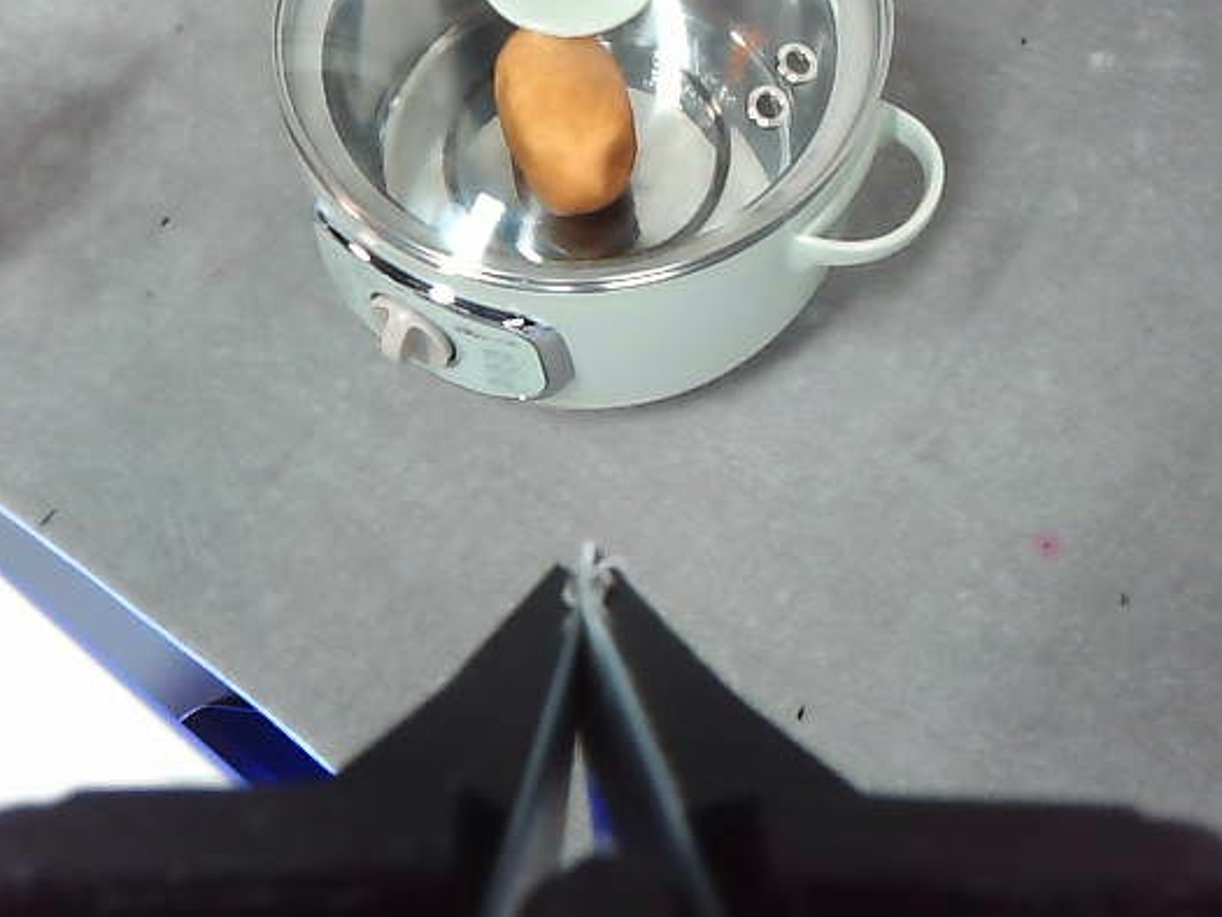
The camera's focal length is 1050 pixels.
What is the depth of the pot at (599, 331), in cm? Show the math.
Physical size ≈ 23.3 cm
Opposite edges: (308, 180), (892, 14)
Size in pixels = sqrt((892 - 308)^2 + (180 - 14)^2) = 607 px
Distance = focal length * physical size / size in pixels = 1050 * 23.3 / 607 = 40.3 cm
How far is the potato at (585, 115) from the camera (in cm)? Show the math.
Physical size ≈ 5.5 cm
Opposite edges: (504, 133), (631, 105)
Size in pixels = sqrt((631 - 504)^2 + (133 - 105)^2) = 130 px
Distance = focal length * physical size / size in pixels = 1050 * 5.5 / 130 = 44.4 cm
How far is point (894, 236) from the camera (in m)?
0.389
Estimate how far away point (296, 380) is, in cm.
50.8
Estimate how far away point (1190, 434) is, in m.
0.481
